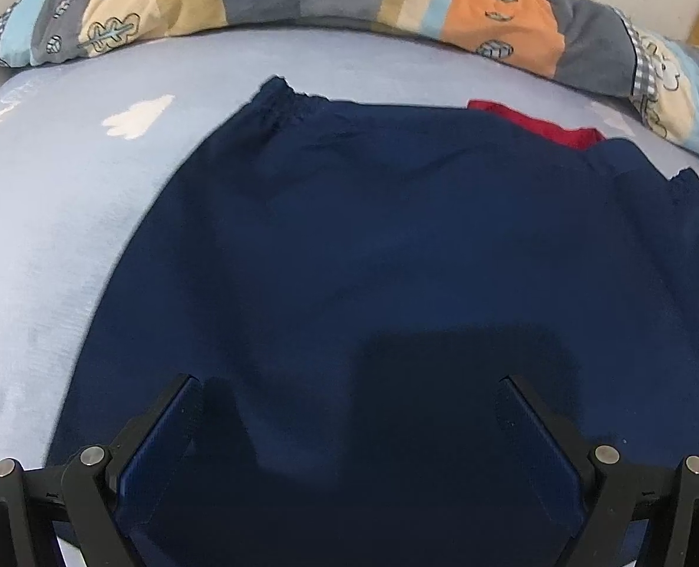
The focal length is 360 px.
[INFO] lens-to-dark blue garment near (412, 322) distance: 15.4 cm
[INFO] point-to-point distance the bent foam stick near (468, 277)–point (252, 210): not in this picture
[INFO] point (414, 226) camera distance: 18.0 cm
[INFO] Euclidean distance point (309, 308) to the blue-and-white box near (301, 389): not visible
